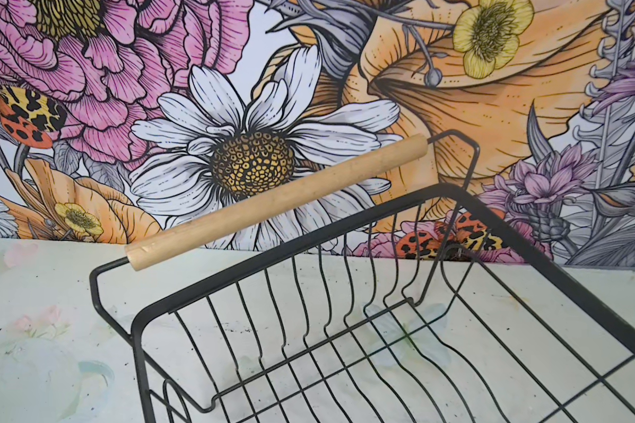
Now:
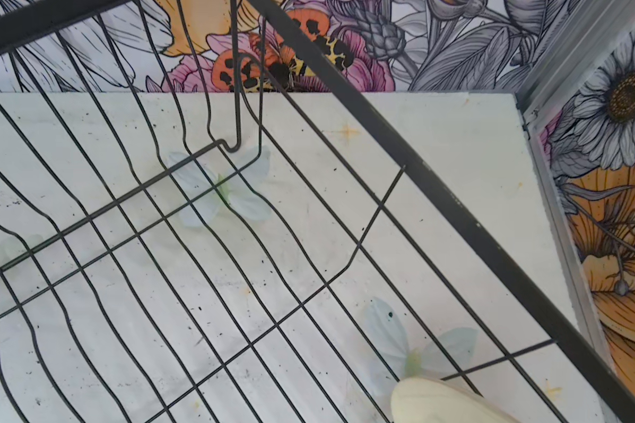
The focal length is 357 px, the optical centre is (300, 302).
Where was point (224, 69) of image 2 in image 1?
[407, 242]
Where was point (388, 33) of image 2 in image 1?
[554, 224]
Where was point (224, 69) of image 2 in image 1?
[407, 243]
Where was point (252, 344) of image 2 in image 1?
out of view
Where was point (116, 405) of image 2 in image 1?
out of view
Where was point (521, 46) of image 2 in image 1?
out of view
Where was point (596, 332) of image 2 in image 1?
out of view
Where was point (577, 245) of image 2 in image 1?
out of view
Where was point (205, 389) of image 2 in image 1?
out of view
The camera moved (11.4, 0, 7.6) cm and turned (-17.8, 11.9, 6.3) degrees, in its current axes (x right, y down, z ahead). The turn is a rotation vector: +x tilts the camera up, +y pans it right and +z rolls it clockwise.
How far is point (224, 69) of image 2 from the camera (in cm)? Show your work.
In image 1: (407, 243)
Lens distortion: small, but non-square pixels can throw off triangulation
Depth by eye ≈ 38.1 cm
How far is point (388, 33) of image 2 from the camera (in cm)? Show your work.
In image 1: (554, 224)
Lens distortion: small, but non-square pixels can throw off triangulation
Depth by eye ≈ 36.5 cm
